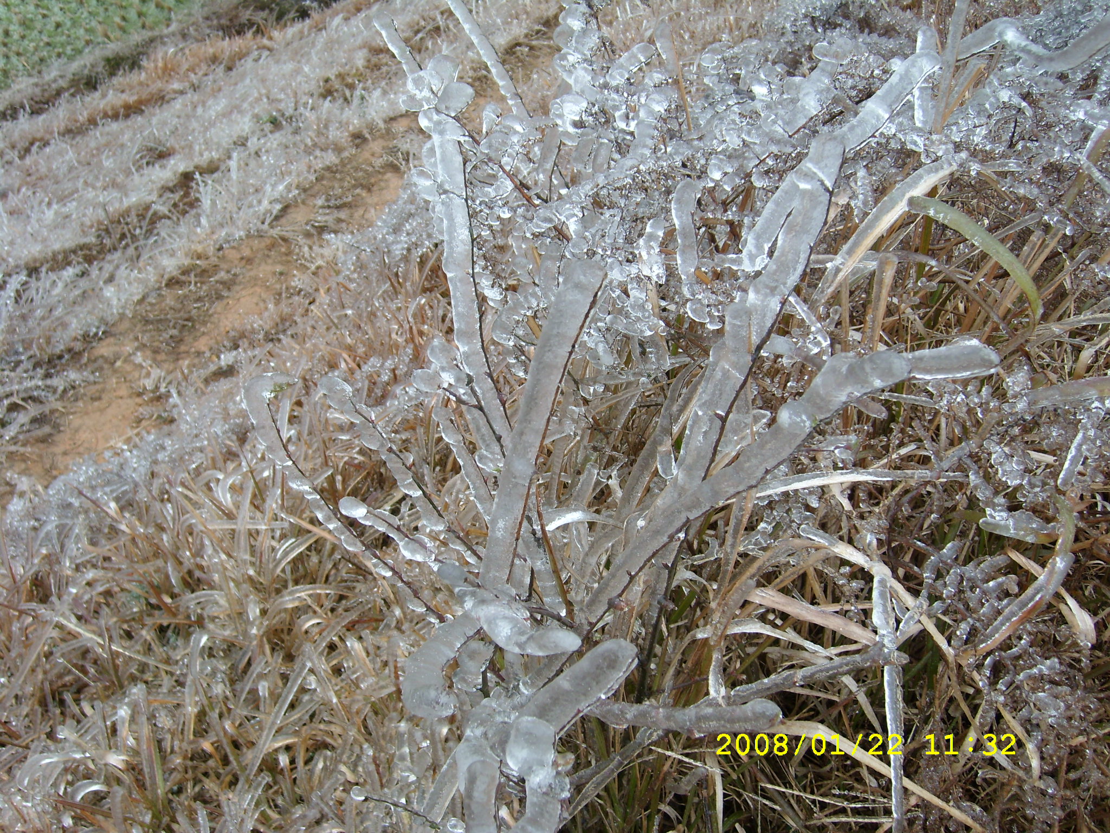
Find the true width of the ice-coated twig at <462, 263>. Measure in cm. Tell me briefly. The ice-coated twig at <462, 263> has a width of 1.9 cm.
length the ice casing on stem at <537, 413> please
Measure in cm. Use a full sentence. At its longest, the ice casing on stem at <537, 413> measures roughly 19.1 cm.
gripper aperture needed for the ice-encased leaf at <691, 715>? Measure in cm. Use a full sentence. To fit around the ice-encased leaf at <691, 715>, the fingers should spread 1.6 cm.
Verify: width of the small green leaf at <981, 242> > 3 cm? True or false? False.
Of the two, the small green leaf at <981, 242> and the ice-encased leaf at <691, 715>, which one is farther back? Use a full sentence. For the small green leaf at <981, 242> versus the ice-encased leaf at <691, 715>, the deeper object is the small green leaf.
